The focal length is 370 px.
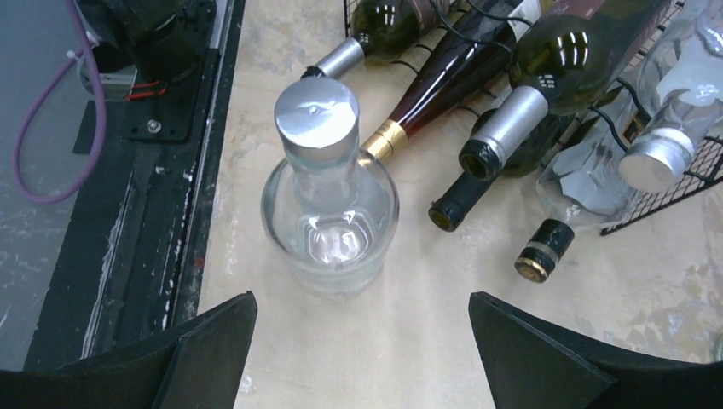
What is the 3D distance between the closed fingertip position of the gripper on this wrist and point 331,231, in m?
0.079

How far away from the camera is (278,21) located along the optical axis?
465 mm

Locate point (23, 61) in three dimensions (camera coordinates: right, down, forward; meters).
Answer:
(-0.394, -0.168, 0.419)

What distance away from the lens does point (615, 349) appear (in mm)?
81

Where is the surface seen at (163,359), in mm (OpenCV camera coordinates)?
(-44, 32, 78)

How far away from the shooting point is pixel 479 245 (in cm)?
37.8

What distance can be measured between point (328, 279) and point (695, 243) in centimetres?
39.8

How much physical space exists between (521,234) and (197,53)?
416 mm

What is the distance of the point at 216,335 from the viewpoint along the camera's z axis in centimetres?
10.6

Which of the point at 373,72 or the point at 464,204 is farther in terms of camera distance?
the point at 373,72

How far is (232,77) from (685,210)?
53.3 cm

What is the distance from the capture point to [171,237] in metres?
0.365

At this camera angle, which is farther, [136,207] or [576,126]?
[576,126]

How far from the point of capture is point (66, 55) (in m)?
0.424

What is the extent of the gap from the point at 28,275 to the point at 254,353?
225 millimetres

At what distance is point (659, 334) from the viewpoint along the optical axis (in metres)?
0.356

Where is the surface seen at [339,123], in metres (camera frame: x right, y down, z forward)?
(-0.011, -0.032, 0.141)

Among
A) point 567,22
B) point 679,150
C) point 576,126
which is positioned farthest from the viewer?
point 576,126

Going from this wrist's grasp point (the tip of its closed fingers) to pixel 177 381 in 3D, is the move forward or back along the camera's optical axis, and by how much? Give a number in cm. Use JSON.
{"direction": "back", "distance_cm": 6.2}

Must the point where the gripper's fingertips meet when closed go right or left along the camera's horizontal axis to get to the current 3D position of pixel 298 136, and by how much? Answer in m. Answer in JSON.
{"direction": "left", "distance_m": 0.024}

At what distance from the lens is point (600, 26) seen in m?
0.249

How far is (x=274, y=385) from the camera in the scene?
327 mm

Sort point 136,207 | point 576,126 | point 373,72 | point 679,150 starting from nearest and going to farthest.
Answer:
point 679,150 → point 136,207 → point 576,126 → point 373,72

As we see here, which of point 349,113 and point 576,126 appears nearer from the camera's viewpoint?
point 349,113

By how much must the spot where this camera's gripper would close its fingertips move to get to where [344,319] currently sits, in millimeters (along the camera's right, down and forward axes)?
(-20, 69, 202)

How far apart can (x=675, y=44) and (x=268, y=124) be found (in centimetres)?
36.8

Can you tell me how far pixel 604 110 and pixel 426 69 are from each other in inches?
7.05
